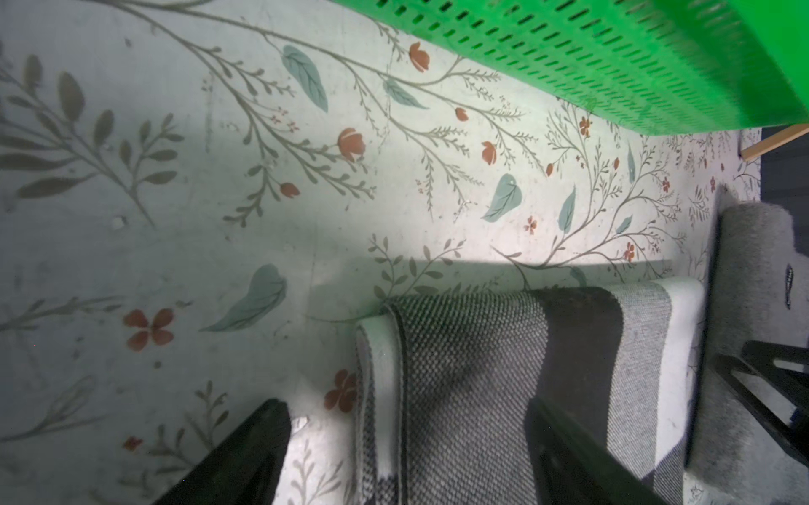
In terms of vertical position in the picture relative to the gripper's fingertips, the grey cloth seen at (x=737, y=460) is further down.
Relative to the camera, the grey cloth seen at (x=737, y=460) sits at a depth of 261 millimetres.
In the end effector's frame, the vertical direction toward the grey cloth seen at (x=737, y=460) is down.
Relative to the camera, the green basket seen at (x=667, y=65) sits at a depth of 116 millimetres.
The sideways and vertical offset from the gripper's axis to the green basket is 108 millimetres right and 99 millimetres up.
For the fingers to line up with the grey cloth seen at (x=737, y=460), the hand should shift 308 millimetres right.
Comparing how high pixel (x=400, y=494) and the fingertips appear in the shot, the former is lower.
